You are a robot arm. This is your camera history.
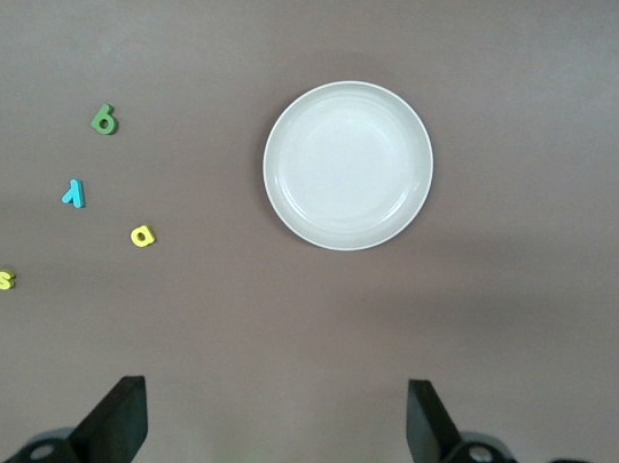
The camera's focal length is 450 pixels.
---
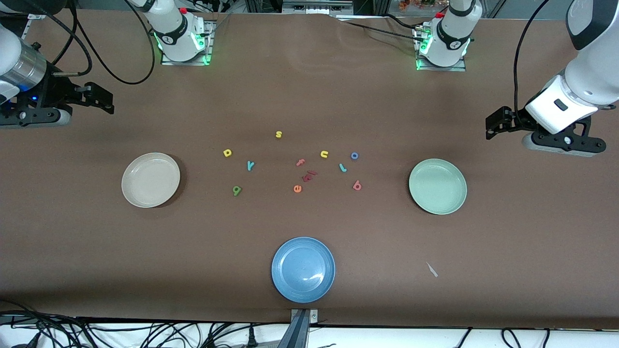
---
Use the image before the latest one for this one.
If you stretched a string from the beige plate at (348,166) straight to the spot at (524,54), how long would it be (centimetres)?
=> 24.2
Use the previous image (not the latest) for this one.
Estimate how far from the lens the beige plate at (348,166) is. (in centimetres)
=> 53.8
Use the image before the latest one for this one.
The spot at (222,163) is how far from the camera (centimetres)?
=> 54.1
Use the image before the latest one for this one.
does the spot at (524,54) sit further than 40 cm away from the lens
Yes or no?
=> yes
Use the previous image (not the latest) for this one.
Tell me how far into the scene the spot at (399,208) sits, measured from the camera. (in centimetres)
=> 54.2
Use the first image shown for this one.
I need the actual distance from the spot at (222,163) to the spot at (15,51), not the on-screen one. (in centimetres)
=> 26.7
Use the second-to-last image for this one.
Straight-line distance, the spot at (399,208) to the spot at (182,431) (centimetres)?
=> 43.9
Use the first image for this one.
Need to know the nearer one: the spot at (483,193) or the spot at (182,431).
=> spot at (483,193)
